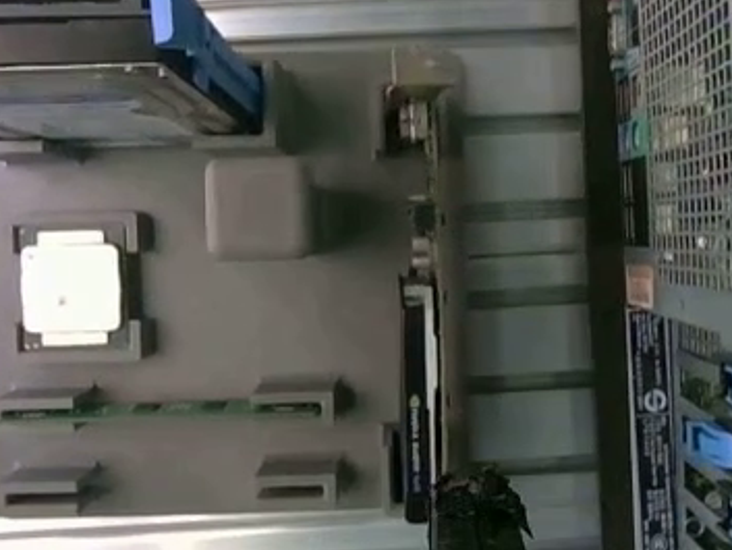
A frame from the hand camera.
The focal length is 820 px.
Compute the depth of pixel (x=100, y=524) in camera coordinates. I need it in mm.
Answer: about 393 mm
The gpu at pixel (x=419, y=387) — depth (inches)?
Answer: about 11.7 in
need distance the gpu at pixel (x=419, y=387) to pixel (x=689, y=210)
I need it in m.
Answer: about 0.113 m
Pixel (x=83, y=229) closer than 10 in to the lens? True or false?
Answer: false
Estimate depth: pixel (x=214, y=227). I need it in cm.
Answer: about 23.5 cm
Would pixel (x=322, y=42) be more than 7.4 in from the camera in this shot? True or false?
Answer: true
